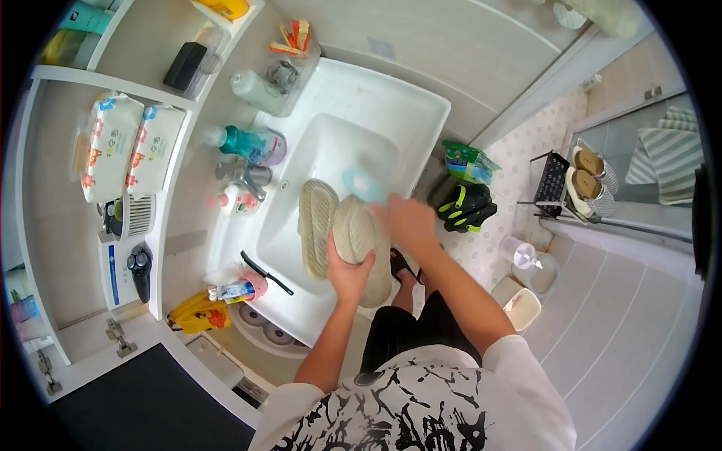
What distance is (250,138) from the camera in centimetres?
50.5

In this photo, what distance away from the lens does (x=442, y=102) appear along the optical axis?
1.616 feet

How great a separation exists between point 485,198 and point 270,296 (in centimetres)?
97.3

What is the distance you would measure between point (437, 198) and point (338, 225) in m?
0.794

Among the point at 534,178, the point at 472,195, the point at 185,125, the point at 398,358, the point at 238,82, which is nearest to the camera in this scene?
the point at 185,125

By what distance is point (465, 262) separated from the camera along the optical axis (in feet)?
4.379

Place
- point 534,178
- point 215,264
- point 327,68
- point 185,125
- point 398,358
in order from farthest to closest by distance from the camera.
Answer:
point 534,178, point 215,264, point 327,68, point 398,358, point 185,125

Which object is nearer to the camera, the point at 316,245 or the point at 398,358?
the point at 398,358

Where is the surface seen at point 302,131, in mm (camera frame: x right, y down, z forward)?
(-152, -257, 621)

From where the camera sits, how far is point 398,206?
1.359 feet

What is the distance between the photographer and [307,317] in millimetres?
652

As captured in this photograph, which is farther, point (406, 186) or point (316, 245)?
point (316, 245)

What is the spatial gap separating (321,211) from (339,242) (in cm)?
23.3

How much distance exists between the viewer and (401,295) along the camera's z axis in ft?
3.767

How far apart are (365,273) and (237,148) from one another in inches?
16.31

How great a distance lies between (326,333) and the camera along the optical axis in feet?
1.437

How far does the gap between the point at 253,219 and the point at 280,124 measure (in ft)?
0.989

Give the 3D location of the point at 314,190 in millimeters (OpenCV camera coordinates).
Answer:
(-126, -91, 712)

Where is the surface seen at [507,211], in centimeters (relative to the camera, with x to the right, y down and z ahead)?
(95.7, -5.4, 123.2)

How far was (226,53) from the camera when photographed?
275 millimetres

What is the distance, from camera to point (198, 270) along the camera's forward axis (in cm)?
64.3

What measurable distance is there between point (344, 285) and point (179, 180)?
0.452 m

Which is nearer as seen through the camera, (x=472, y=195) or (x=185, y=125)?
(x=185, y=125)
